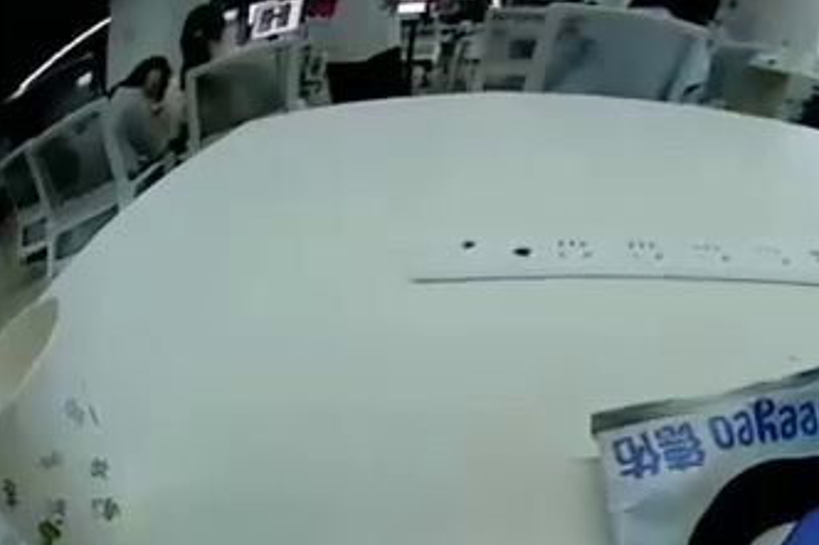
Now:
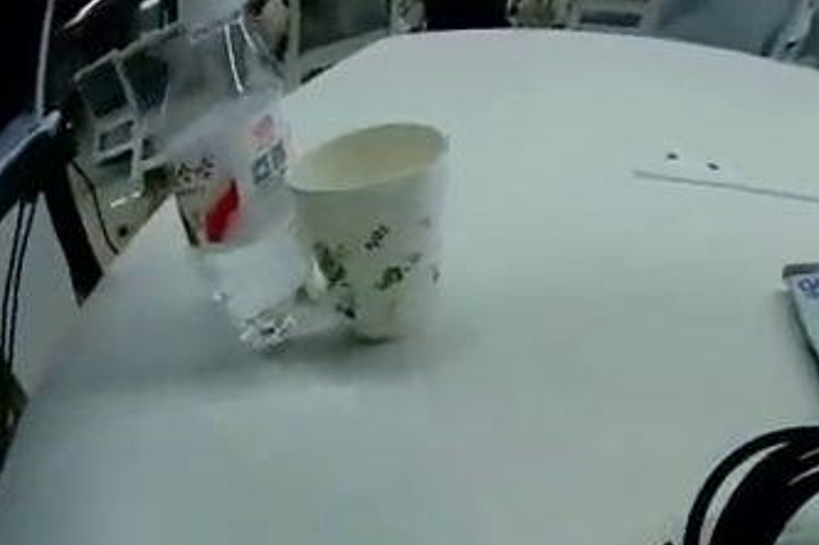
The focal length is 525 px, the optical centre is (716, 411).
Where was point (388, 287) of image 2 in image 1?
[52, 543]
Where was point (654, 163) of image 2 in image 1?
[449, 258]
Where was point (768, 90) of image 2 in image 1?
[641, 136]
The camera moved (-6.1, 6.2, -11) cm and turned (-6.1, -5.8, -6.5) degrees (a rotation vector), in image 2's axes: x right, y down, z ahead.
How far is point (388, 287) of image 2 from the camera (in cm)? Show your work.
In image 1: (52, 543)
Lens distortion: too large to triangulate
Depth ≈ 18.0 cm
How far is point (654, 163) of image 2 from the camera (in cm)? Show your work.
In image 1: (449, 258)
Lens distortion: too large to triangulate
Depth ≈ 36.0 cm
